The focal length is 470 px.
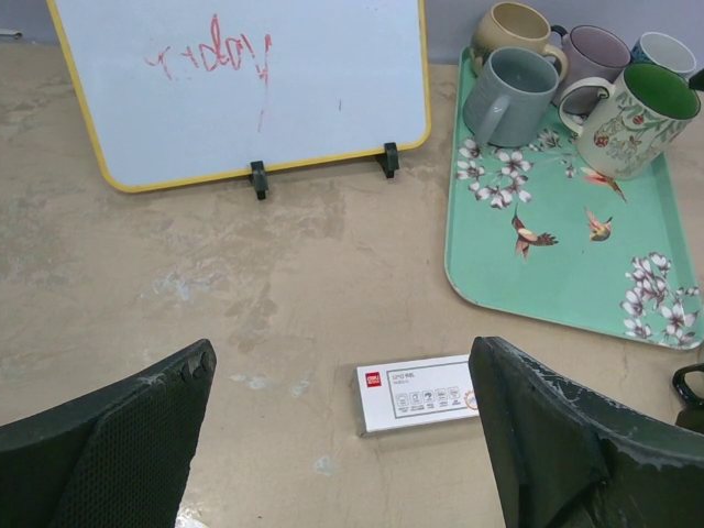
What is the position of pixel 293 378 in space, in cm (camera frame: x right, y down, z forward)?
(-5.2, 10.3, 42.8)

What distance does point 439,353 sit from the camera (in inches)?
18.11

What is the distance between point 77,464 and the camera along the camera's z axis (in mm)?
83

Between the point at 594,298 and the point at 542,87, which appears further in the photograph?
the point at 542,87

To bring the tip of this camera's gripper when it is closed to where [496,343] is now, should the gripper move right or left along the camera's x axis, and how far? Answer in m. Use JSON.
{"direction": "right", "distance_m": 0.042}

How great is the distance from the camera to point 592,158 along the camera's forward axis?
0.607 m

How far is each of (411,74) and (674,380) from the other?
0.424 metres

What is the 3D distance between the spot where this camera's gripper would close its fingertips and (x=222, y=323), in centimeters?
32.1

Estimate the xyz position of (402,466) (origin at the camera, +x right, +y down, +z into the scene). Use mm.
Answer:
(44, 175, 403)

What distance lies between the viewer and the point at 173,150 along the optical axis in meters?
0.480

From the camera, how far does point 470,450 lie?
0.418 meters

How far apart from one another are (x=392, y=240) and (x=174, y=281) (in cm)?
22.6

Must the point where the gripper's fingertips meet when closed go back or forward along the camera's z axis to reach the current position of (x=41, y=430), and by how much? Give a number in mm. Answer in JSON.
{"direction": "back", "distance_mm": 65}

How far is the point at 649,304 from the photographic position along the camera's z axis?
1.711 ft

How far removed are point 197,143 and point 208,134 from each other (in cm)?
1.4

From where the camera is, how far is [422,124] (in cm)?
53.6

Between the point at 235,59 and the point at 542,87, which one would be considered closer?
the point at 235,59

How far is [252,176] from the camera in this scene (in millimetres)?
495

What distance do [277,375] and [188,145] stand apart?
245 millimetres

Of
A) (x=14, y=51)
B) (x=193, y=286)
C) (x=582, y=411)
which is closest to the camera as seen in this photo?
(x=582, y=411)

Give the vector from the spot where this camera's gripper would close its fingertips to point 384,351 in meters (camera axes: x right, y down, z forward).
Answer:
(0.032, 0.058, 0.305)

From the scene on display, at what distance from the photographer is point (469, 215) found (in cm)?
54.8

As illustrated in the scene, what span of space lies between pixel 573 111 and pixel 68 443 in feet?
2.341

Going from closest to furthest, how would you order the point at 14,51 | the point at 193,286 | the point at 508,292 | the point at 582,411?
the point at 582,411
the point at 193,286
the point at 508,292
the point at 14,51

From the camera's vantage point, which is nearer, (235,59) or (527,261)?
(235,59)

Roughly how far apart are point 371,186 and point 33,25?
46.4cm

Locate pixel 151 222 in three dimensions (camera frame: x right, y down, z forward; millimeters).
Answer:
(-202, -42, 486)
